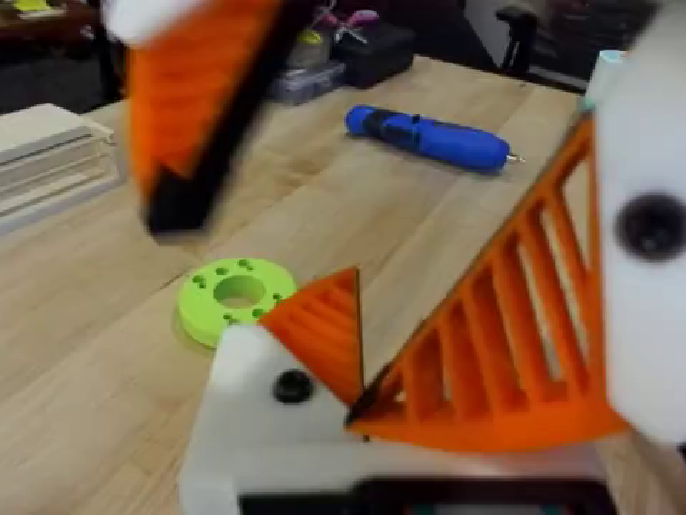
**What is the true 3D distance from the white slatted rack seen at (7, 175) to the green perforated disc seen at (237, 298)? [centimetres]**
24.4

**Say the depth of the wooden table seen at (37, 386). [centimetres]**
33.7

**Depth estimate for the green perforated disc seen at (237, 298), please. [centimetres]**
41.0

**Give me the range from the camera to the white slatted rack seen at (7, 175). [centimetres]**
46.9

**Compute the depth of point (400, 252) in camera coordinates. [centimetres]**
47.9

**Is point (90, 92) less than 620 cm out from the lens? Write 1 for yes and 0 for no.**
1

